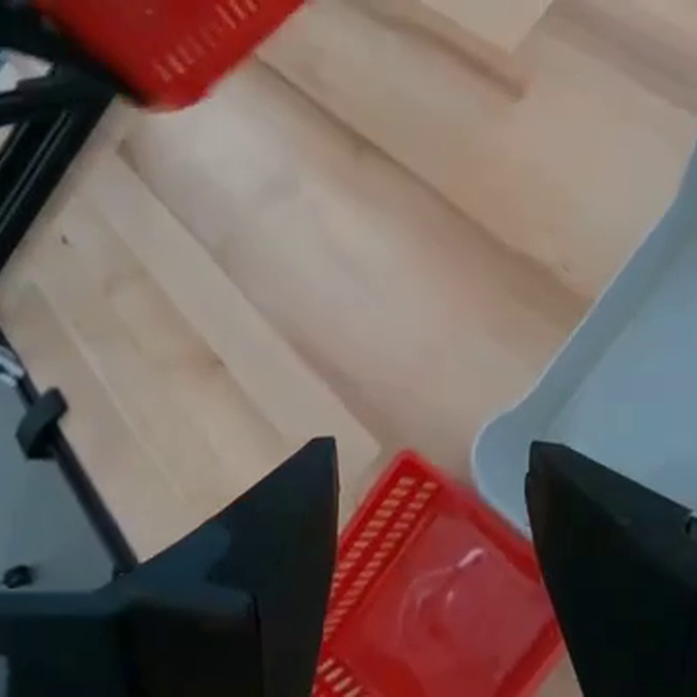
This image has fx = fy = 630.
In the picture from the camera on the wrist, what's the up/down difference between the red basket @ (x=438, y=620) and the gripper's direction line? A rough figure will do. Use a full sentence. The gripper-frame vertical offset from the gripper line to the red basket @ (x=438, y=620) comes out to 203 millimetres down.
